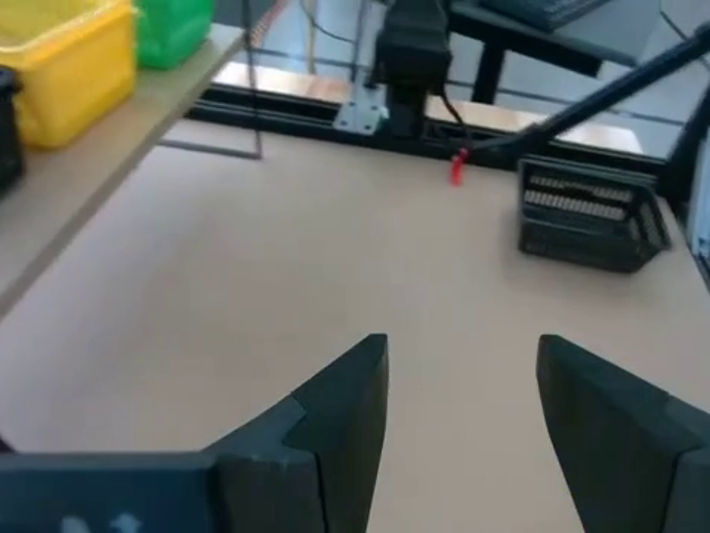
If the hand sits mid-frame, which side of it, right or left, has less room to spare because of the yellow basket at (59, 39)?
Left.
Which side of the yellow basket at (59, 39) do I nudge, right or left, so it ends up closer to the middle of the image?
Left.
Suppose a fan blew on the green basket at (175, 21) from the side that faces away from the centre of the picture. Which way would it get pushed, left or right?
Right.
